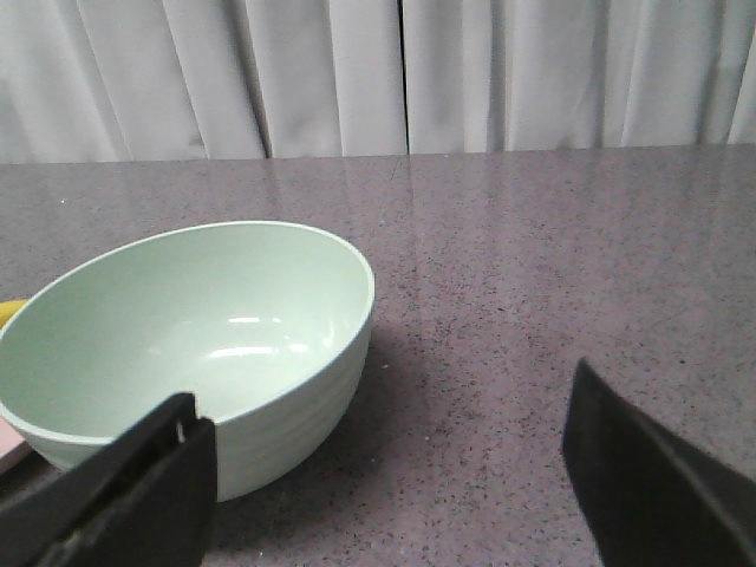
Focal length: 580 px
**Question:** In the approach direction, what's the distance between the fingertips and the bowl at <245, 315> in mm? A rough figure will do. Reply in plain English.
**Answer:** The forward distance from the fingertips along the gripper's axis to the bowl at <245, 315> is 277 millimetres.

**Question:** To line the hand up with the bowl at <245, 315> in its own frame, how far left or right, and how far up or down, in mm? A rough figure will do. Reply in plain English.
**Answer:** To center the bowl at <245, 315> on the tool axis, the gripper moves 97 millimetres left and 105 millimetres down.

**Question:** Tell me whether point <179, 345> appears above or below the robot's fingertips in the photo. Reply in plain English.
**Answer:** Point <179, 345> appears above the robot's fingertips in the photo.

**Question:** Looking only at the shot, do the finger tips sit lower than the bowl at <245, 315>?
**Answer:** Yes.

